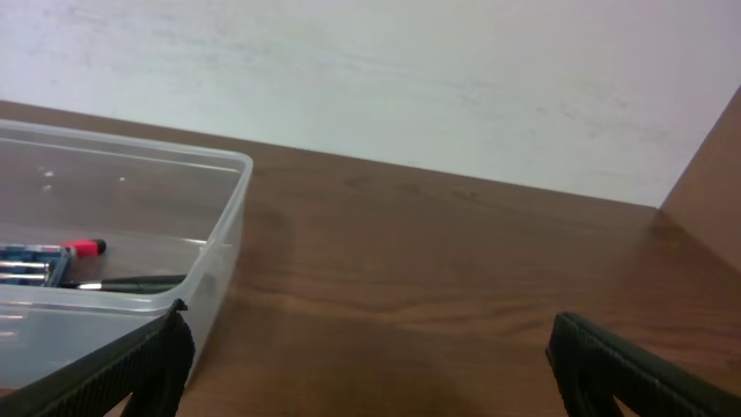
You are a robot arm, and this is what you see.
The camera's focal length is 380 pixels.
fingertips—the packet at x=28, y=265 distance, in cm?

Approx. 31.1 cm.

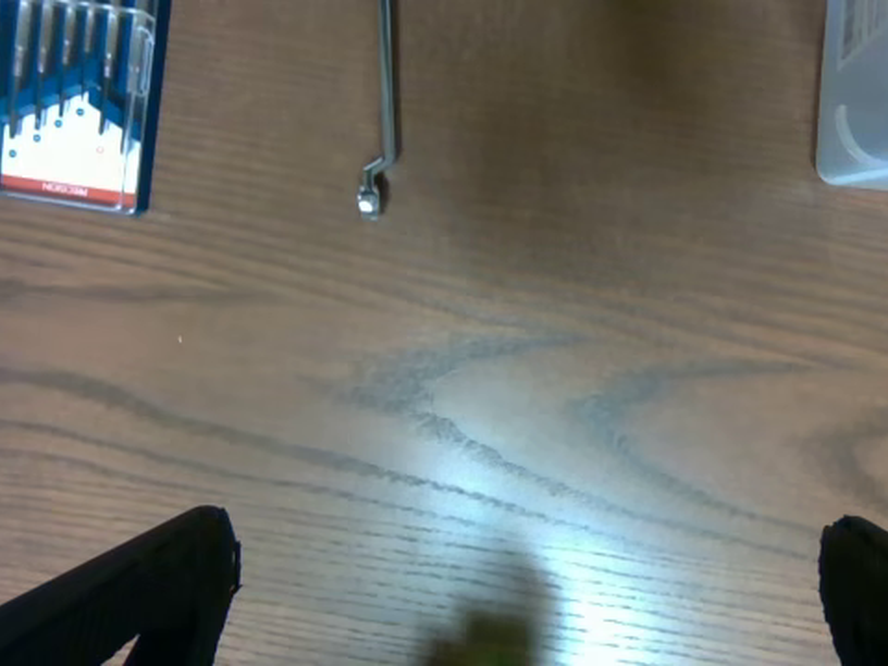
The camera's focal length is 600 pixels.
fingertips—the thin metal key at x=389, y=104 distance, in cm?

Approx. 22.5 cm.

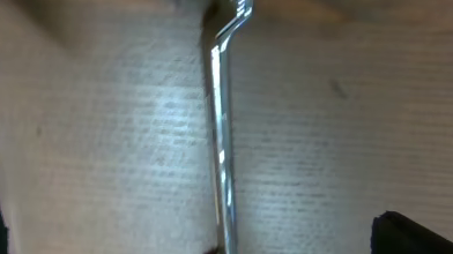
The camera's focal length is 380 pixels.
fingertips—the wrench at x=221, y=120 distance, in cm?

Approx. 6.2 cm.

